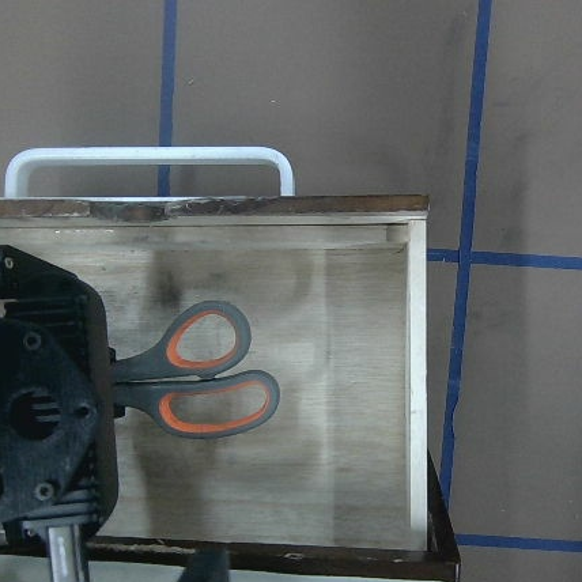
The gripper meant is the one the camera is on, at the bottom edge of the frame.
Input: Can you tell me the distance from the gripper's fingers to the white bar handle located at column 27, row 162?
Output: Roughly 0.334 metres
Input: how far ahead of the gripper tips is the scissors located at column 139, row 386 along its axis
Output: Roughly 0.189 metres
Input: what's the in-plane offset to the scissors located at column 139, row 386 from the tool tip's line
Output: Left: 0.139 metres, up: 0.004 metres
